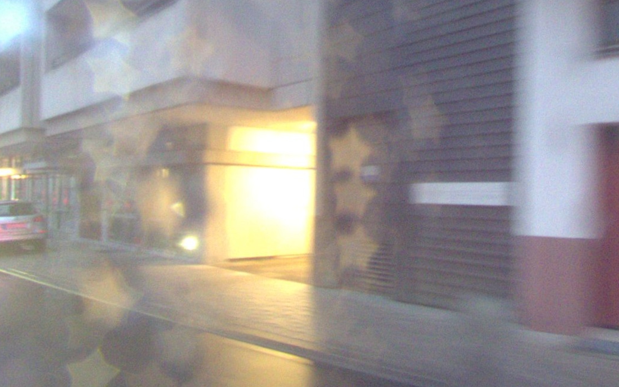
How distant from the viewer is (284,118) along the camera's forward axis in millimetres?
12330

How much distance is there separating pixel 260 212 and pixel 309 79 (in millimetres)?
4756

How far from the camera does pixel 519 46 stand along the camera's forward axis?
6748 millimetres

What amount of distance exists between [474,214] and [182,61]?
18.8ft

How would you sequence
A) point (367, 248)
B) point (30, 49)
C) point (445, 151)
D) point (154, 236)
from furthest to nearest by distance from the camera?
point (30, 49) → point (154, 236) → point (367, 248) → point (445, 151)

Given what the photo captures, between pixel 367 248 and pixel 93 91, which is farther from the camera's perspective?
pixel 93 91

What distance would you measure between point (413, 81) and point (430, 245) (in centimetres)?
225

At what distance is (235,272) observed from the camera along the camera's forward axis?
13070 mm

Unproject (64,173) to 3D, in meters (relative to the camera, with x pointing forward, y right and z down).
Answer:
(21.74, -8.34, -0.67)

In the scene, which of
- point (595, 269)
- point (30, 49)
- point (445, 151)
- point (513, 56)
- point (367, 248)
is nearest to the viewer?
point (595, 269)

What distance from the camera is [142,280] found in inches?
464

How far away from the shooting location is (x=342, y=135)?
31.8ft

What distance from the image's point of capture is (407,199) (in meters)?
8.24

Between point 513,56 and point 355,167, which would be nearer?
point 513,56

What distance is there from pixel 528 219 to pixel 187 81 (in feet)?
21.5

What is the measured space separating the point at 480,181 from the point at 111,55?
9.37m

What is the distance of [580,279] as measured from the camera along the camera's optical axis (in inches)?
233

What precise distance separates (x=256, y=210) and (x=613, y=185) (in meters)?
9.43

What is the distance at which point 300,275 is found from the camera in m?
11.8

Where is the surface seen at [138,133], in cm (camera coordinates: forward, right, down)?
(1589, -432, -150)

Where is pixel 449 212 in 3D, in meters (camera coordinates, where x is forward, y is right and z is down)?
(7.58, 1.82, 0.24)

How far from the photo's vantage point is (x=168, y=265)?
14115mm
